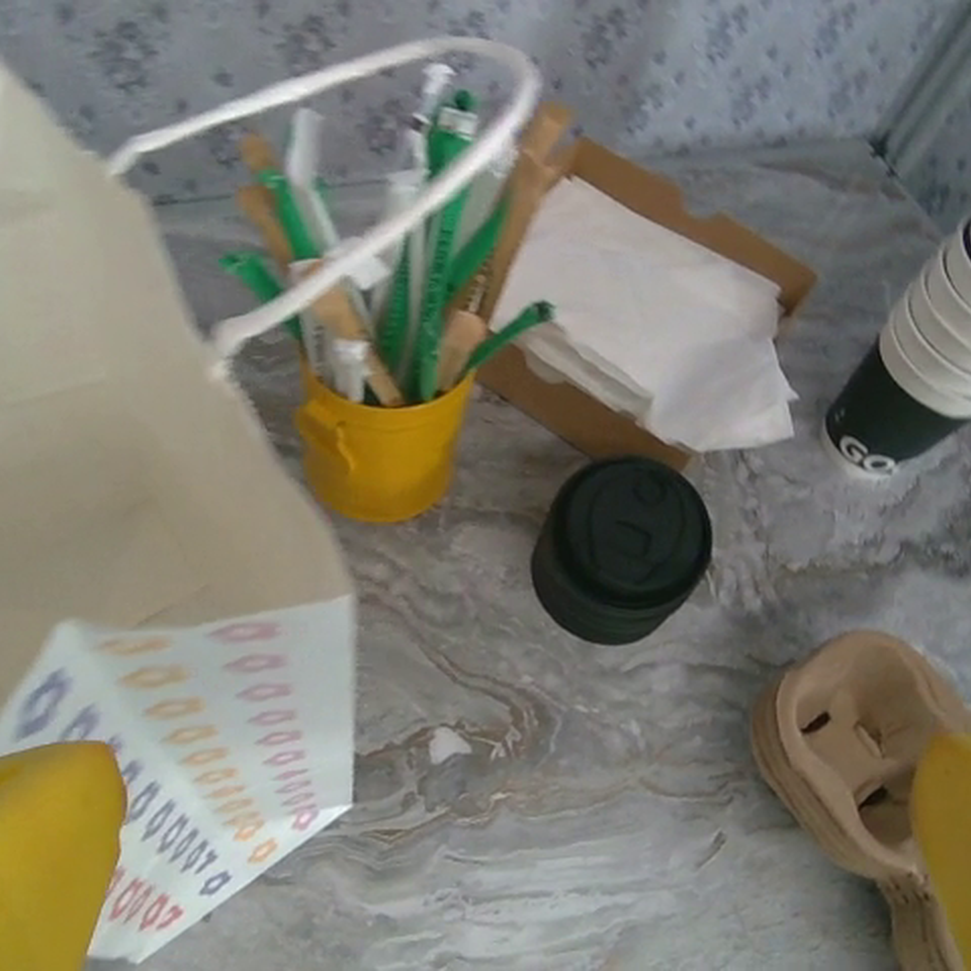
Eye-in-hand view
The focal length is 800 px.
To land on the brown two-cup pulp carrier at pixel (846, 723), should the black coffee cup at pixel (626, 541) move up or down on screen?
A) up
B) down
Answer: B) down
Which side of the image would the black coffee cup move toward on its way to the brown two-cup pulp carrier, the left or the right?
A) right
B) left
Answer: A) right
